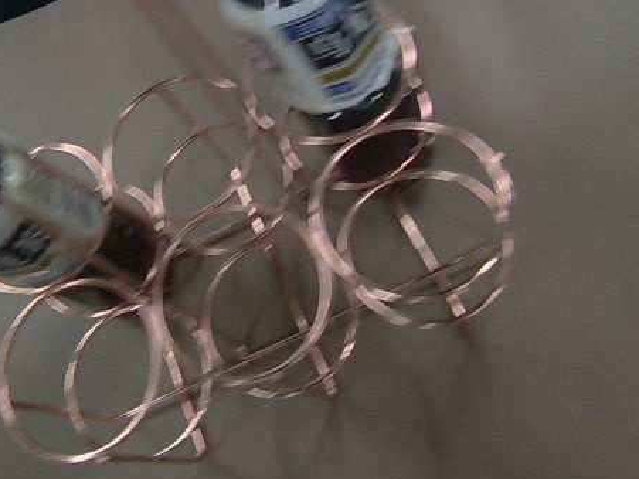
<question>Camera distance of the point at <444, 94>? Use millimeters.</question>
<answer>434</answer>
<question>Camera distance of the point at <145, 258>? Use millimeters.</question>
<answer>385</answer>
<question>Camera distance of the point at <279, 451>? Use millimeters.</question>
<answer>386</answer>
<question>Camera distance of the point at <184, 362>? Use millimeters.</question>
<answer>417</answer>
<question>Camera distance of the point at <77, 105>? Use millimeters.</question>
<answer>509</answer>
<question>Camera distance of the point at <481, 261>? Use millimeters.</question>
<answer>394</answer>
